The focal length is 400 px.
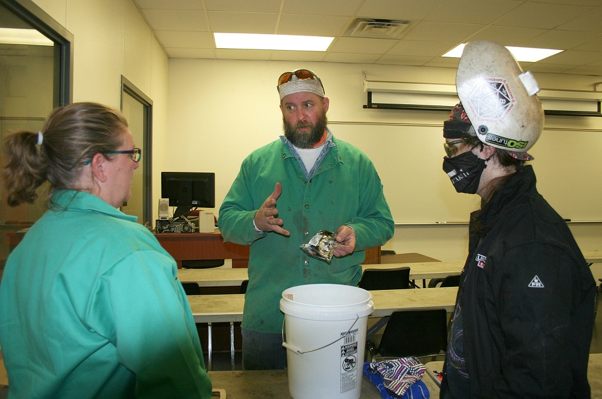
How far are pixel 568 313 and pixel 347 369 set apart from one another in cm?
63

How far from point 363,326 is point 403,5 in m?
4.03

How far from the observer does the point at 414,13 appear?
4.50 m

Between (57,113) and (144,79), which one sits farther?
(144,79)

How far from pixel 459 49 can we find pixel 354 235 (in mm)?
5052

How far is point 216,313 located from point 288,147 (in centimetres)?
104

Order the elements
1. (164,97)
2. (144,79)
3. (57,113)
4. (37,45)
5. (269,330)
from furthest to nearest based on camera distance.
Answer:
(164,97), (144,79), (37,45), (269,330), (57,113)

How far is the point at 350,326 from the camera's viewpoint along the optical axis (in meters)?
1.21

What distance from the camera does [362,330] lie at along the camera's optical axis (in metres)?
1.27

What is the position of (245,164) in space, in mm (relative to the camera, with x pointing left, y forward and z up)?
(275, 1984, 172)

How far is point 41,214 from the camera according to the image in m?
2.58

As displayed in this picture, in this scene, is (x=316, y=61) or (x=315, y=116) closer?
(x=315, y=116)

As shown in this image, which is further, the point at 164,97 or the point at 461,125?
the point at 164,97

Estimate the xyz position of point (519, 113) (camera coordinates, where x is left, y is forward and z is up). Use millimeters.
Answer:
(-554, 1016, 218)

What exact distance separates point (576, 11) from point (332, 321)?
500cm

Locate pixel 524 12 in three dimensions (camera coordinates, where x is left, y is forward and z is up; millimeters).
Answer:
(-2476, 4430, 2073)

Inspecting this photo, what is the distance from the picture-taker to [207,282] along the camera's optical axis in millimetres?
3051

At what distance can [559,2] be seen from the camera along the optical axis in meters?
4.18

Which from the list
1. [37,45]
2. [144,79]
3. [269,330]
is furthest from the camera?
[144,79]

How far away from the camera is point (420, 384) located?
4.33ft

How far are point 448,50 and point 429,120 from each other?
1133 mm

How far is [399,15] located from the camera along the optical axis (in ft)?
14.9

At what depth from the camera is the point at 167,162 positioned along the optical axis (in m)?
6.11
